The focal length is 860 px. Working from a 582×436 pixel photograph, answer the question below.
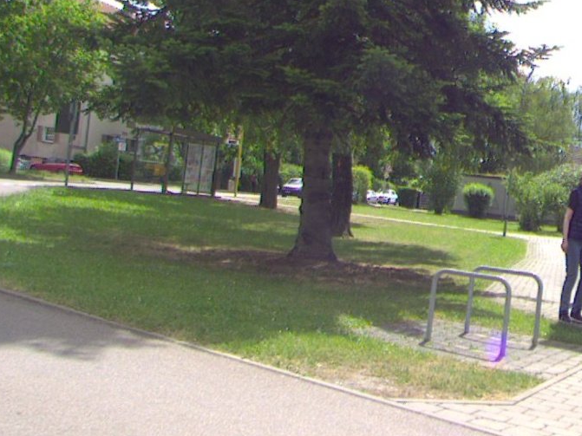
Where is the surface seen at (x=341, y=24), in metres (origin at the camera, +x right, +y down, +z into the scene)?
(0.62, -2.23, 10.40)

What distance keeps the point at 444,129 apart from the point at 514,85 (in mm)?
1822

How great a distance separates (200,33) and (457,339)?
22.1ft

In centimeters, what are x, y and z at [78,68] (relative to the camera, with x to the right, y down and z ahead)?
(-1122, -799, 5107)

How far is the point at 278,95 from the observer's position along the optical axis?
11.7 m

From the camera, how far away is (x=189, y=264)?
39.3 ft

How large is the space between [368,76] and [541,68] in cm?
290

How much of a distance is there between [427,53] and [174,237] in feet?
21.9

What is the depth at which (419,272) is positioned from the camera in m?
14.5

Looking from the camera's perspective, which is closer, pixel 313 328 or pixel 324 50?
pixel 313 328

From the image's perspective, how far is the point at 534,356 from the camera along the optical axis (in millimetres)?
7446

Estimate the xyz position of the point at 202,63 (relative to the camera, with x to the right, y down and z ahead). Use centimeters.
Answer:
(-109, -192, 1162)

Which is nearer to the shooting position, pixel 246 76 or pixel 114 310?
pixel 114 310

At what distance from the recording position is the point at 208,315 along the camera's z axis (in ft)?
25.5

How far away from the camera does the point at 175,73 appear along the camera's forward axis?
11.3 m

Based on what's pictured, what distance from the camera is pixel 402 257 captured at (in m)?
18.4

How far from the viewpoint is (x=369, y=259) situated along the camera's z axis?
54.2ft

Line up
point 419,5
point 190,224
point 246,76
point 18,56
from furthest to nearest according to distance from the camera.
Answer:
point 18,56, point 190,224, point 419,5, point 246,76

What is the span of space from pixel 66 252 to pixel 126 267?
1.31 m

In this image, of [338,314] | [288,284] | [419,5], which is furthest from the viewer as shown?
[419,5]

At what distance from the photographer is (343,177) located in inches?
909

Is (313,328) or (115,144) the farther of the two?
(115,144)

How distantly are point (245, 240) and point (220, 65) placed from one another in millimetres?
5980
